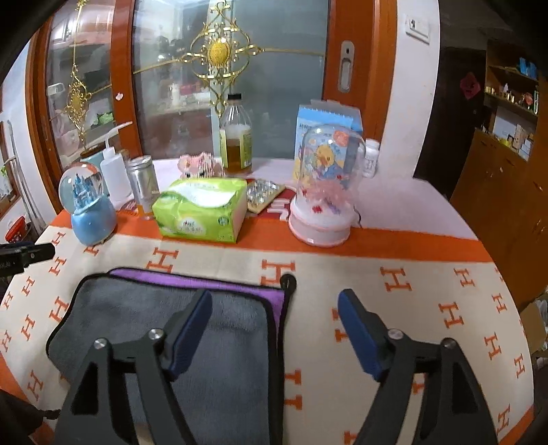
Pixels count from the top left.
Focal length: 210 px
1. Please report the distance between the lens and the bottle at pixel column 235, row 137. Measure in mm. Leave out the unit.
422
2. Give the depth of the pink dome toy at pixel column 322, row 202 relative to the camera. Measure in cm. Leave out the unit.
30.2
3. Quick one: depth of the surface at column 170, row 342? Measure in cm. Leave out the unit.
6.7
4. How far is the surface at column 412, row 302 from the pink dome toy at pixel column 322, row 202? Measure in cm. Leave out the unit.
20.1
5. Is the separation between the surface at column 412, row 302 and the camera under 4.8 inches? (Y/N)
N
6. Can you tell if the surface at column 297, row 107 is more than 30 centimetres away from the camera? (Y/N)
Y
